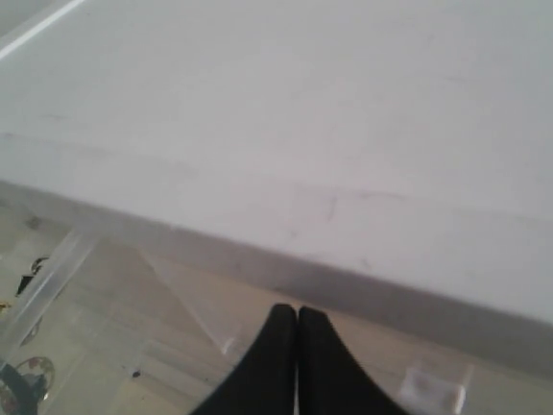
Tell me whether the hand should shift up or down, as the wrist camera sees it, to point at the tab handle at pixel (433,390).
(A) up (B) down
(B) down

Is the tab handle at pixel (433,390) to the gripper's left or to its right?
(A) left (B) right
(B) right

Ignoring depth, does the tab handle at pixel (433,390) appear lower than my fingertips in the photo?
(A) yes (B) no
(A) yes

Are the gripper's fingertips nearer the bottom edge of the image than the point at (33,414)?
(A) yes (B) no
(B) no

